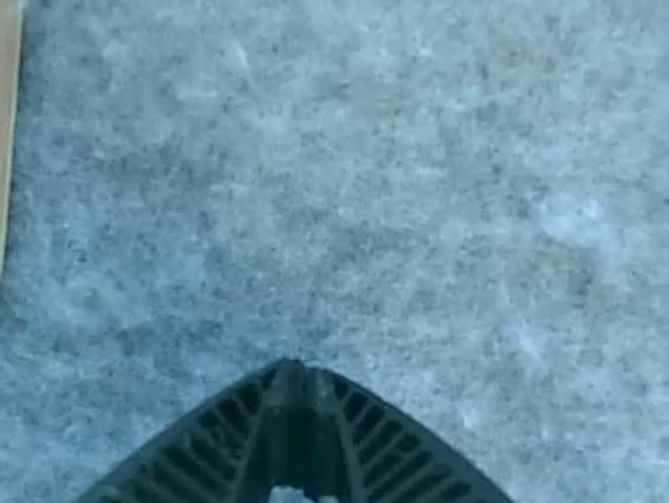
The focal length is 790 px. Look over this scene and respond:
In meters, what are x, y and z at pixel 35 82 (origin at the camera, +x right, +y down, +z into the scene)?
(-0.055, -0.031, 0.146)

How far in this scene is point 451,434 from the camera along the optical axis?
0.130 meters

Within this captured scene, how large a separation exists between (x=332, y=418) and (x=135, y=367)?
4.4 centimetres

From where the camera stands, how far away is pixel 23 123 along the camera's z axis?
146mm

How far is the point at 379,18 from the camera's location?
0.455 feet

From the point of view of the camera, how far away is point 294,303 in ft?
0.446

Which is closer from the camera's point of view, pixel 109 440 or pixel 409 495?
pixel 409 495

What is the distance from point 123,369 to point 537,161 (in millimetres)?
80

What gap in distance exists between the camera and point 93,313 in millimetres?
140

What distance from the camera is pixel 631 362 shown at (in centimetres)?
12.8

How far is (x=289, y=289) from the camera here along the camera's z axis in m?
0.136

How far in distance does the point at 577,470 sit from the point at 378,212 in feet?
0.175

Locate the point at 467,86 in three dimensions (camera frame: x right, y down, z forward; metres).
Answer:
(0.023, -0.029, 0.136)

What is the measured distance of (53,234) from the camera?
0.143 meters

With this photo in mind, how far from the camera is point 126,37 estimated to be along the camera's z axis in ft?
0.474

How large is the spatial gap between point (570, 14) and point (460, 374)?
0.065 metres

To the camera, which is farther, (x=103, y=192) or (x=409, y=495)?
(x=103, y=192)

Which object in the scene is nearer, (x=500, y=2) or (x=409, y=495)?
(x=409, y=495)

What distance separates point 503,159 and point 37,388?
0.090m

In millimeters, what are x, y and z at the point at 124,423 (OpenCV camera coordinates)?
(-36, 30, 138)
